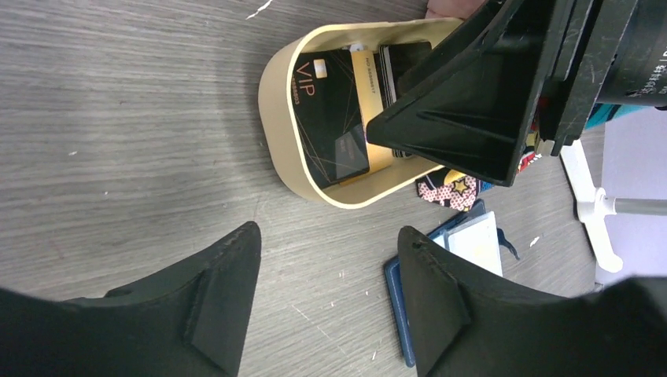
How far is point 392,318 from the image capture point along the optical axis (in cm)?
29.2

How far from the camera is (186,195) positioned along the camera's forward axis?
181mm

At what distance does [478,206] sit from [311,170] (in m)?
0.222

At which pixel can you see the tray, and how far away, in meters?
[280,129], 0.181 meters

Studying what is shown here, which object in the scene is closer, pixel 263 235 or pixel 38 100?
pixel 38 100

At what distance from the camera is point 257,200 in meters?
0.207

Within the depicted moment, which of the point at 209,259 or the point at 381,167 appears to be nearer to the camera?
the point at 209,259

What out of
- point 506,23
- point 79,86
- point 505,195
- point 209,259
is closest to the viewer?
point 209,259

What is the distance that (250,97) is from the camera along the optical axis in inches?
7.83

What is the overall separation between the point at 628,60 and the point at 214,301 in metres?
0.177

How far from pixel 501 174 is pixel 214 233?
0.506 feet

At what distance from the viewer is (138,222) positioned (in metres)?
0.168

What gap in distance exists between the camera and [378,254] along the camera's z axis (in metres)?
0.275

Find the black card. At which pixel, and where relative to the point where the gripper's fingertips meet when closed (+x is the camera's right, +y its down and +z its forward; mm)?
[330,118], offset (1, -65, 71)

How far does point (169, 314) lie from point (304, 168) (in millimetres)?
118

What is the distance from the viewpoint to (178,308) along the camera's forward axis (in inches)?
2.77

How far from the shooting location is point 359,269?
0.263 meters

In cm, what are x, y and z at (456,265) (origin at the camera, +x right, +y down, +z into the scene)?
(3.4, 2.1, 9.4)

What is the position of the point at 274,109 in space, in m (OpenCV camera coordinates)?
(-0.031, -0.043, 0.180)
